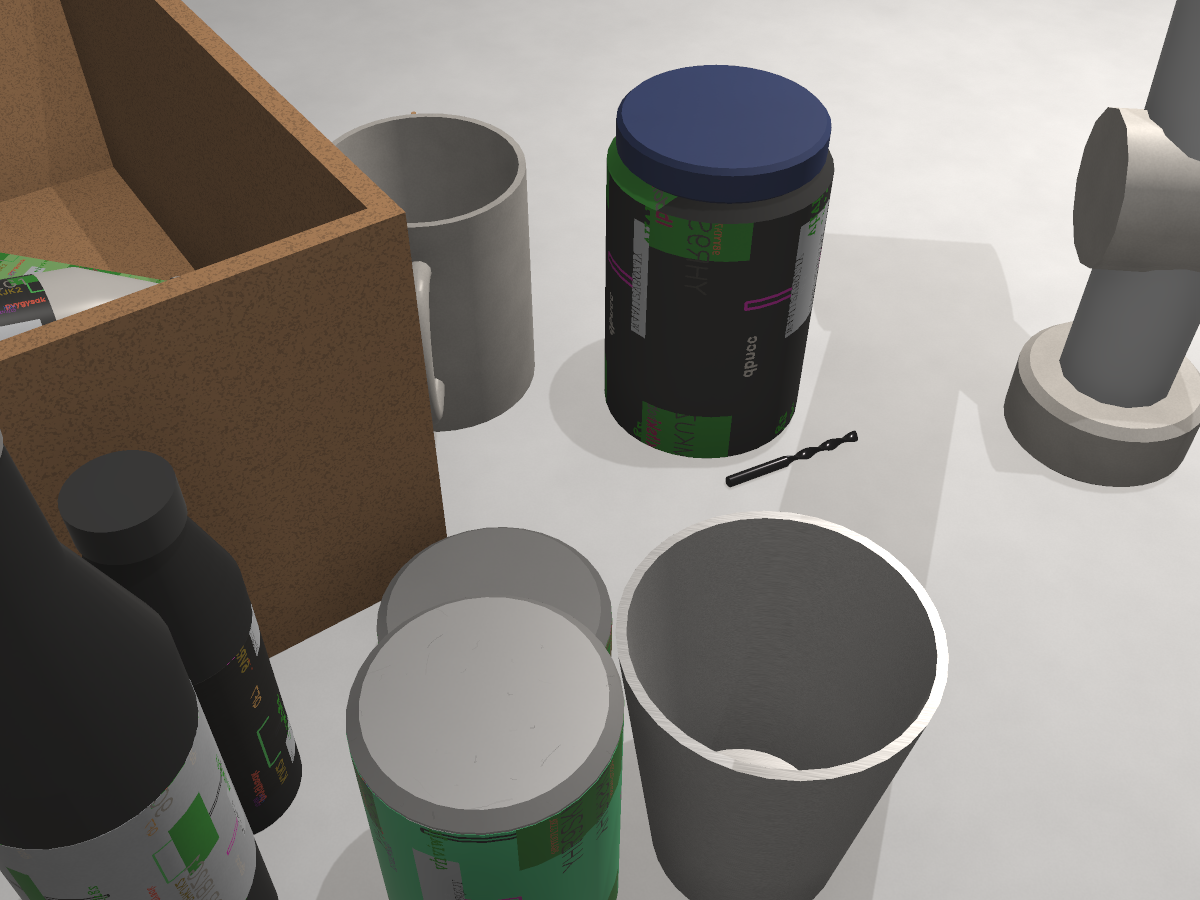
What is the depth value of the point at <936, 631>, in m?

0.332 meters

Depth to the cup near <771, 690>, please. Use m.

0.406 meters

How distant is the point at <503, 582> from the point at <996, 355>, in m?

0.289 meters

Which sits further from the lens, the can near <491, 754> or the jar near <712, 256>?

the jar

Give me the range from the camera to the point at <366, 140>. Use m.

0.527 meters

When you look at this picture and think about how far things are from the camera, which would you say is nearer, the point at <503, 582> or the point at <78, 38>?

the point at <503, 582>

